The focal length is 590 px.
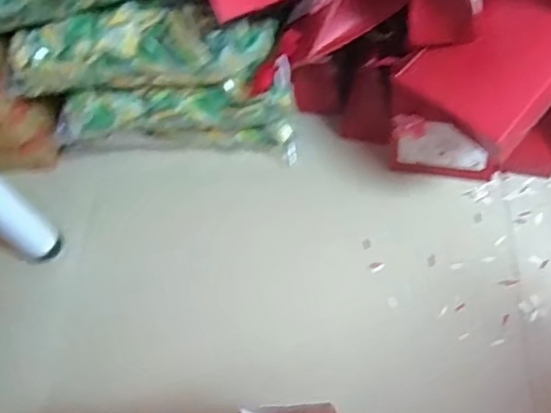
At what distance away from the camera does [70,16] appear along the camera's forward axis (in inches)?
29.31

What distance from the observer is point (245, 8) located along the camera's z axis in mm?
666

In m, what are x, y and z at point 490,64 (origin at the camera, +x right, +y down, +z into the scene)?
(0.250, -0.161, 0.658)

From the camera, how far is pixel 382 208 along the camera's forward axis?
82.4 cm

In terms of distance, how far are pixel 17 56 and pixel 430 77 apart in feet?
1.624

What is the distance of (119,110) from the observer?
0.830m

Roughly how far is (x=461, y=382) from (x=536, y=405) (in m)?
0.092

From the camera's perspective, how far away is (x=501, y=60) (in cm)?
65.4

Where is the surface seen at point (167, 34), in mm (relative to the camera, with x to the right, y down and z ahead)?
(-116, -196, 731)

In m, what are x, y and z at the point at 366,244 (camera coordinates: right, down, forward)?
(0.131, 0.055, 0.804)

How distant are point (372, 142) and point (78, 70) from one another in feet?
1.305

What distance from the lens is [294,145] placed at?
2.935 feet

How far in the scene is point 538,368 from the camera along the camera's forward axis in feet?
2.202

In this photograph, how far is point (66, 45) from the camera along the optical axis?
30.34 inches

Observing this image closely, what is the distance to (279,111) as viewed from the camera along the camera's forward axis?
851 millimetres
